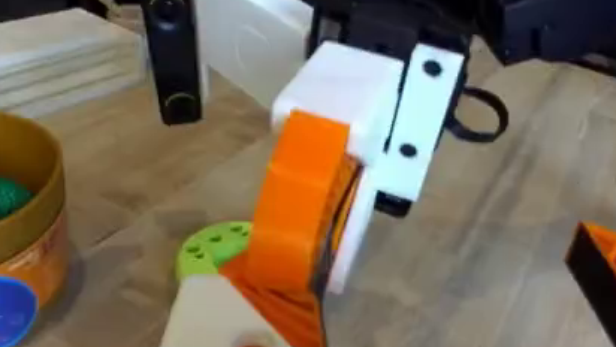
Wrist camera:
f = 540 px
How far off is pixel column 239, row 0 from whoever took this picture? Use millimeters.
264
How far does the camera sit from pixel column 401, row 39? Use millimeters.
198
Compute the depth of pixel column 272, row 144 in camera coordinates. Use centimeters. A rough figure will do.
56
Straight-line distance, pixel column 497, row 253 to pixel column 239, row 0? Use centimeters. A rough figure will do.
31
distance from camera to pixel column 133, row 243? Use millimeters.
411
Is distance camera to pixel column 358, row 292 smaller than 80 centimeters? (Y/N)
Y.
